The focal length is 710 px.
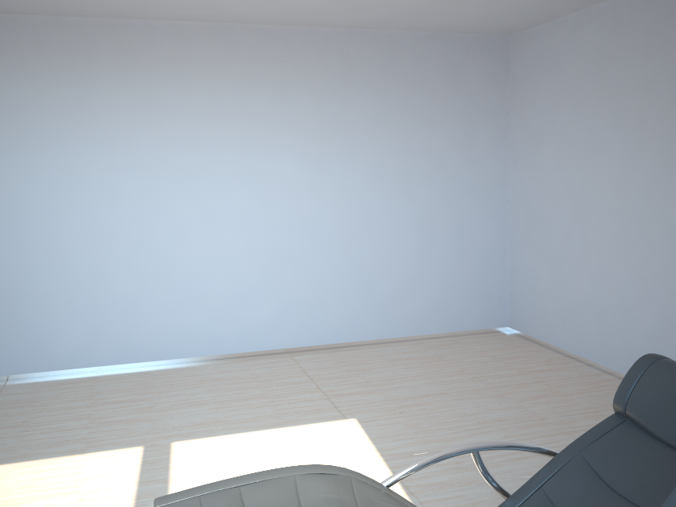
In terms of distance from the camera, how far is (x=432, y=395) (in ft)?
17.4

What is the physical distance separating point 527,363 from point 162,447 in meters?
3.18

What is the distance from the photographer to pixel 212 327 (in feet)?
21.1

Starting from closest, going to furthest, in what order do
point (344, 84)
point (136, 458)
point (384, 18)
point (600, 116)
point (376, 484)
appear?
point (376, 484) → point (136, 458) → point (600, 116) → point (384, 18) → point (344, 84)

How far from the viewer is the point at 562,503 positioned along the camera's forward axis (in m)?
2.49

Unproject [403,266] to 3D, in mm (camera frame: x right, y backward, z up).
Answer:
(635, -6888, -129)

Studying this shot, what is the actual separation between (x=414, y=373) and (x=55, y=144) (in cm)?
349

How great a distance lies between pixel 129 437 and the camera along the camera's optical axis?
182 inches

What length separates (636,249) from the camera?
5326mm

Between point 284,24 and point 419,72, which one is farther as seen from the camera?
point 419,72

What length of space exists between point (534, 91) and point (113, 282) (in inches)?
163

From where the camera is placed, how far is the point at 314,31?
6400 mm

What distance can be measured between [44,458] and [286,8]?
368cm

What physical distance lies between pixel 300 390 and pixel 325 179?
205cm

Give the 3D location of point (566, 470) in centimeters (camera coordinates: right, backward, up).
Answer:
(84, -259, -80)

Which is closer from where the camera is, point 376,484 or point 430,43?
point 376,484

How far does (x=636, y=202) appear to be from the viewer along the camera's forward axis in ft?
17.4

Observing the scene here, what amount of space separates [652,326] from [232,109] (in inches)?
152

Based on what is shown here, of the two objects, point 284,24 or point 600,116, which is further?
point 284,24

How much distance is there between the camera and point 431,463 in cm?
258

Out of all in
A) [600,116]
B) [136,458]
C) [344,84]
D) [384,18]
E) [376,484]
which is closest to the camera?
[376,484]

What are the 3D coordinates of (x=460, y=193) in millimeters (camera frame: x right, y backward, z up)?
(1202, -6971, 586)

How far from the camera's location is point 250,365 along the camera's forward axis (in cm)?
624
